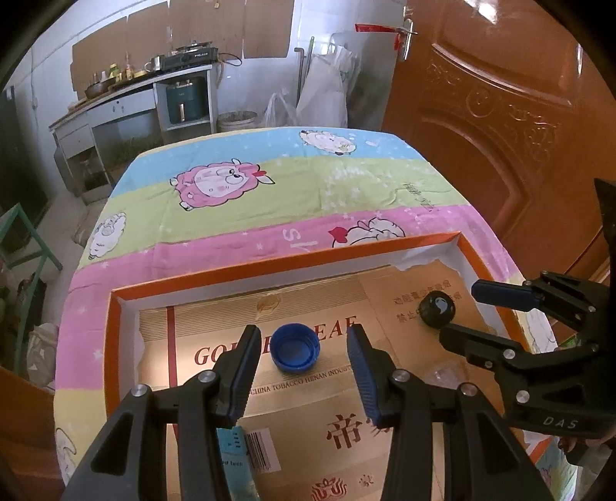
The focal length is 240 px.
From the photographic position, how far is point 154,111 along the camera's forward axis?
3.559 feet

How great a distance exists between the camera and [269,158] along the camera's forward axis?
0.301 meters

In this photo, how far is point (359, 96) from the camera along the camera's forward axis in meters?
1.124

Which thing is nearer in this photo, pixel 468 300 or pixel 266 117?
pixel 468 300

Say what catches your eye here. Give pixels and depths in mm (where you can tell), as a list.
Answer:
- black cap (437, 308): 159 mm
- striped cartoon-sheep cloth (292, 192): 253 mm
- brown door (500, 115)

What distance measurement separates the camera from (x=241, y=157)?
301 millimetres

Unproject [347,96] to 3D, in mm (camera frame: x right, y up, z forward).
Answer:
(242, 1008, 1100)

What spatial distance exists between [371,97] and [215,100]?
98.1 cm

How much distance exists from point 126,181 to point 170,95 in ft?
4.172

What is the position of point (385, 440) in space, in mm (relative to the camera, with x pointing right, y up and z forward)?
(49, -106, 112)

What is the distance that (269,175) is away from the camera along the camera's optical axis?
0.896 feet

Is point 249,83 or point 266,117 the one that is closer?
point 266,117

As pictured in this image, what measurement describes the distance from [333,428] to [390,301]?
10.3cm

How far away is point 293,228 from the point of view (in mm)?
219

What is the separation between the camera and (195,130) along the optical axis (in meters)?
1.198

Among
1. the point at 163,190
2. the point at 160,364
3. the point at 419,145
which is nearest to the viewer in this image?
the point at 160,364

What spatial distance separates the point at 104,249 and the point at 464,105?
811 millimetres

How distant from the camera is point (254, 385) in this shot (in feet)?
0.428
